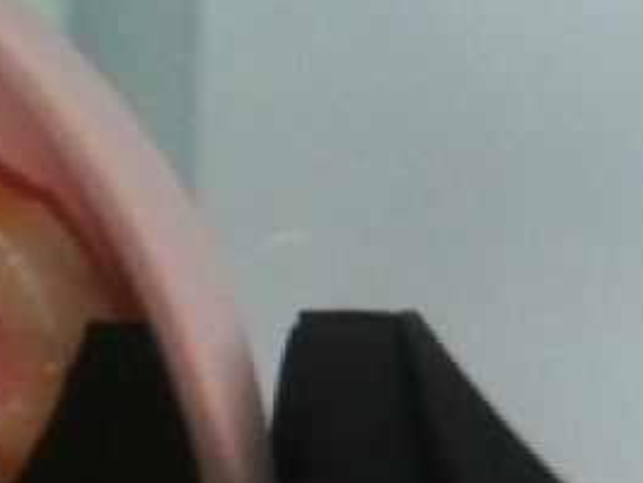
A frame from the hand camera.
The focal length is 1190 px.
Input: is the surface at [460, 319] closer than 500 mm to the camera
Output: yes
Input: i need the depth for the surface at [407, 155]
Use mm. No need to be exact.
Output: 262
Input: The surface at [129, 445] is how far from the camera? Use mm. No need to be exact.
Output: 92
Input: How far does the surface at [496, 102] lie from the point of view of this shot? Use mm. No need to be exact.
Output: 261
Input: Checking: how far is the surface at [557, 206] from my camera right now? Use mm. No need to be exact.
Output: 256
Input: Taking depth into account, what's the distance between the surface at [571, 380] and the surface at [496, 102]? Use mm. No need to be exact.
Output: 60
